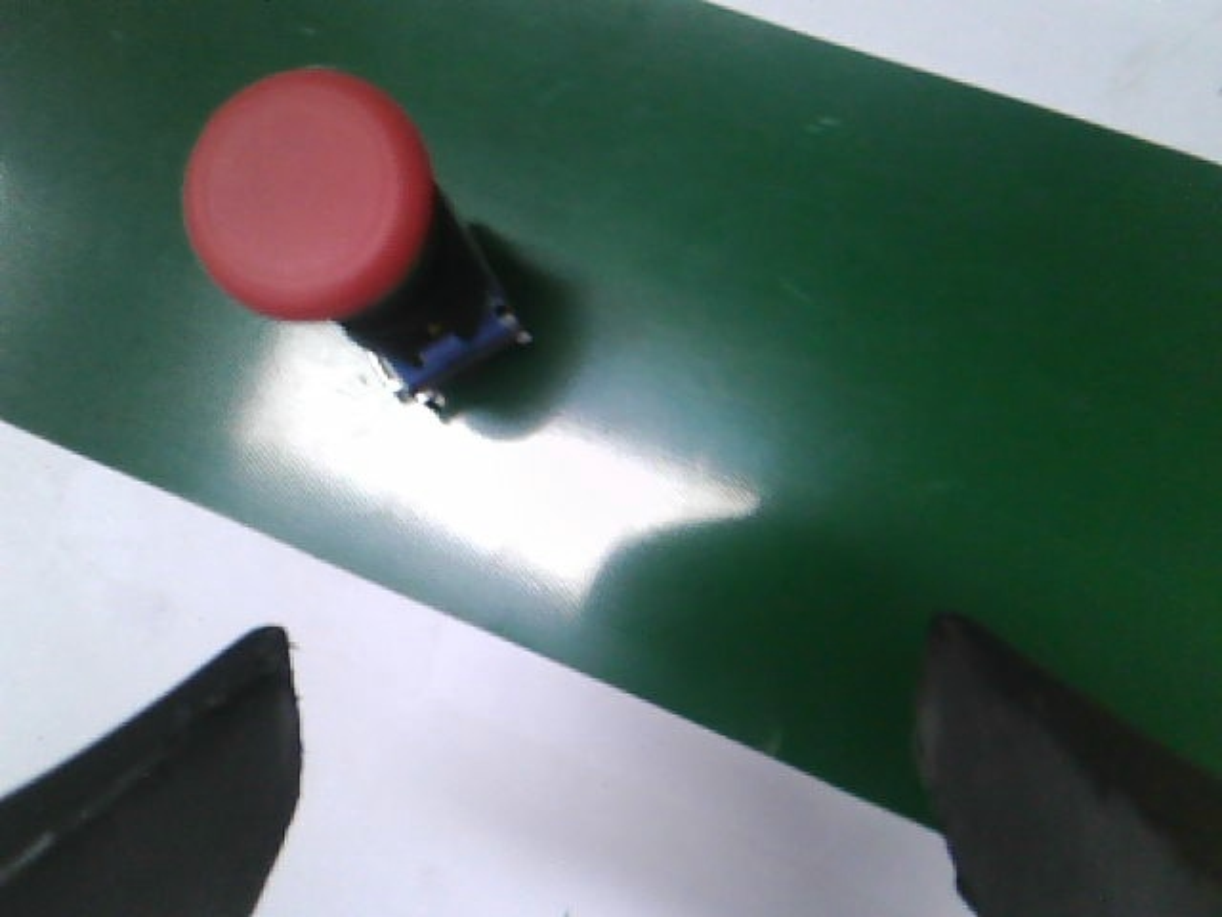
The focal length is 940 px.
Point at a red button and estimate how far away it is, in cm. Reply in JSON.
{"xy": [308, 191], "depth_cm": 13.3}
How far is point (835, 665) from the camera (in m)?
0.20
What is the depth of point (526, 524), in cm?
20.7
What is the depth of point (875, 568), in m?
0.20
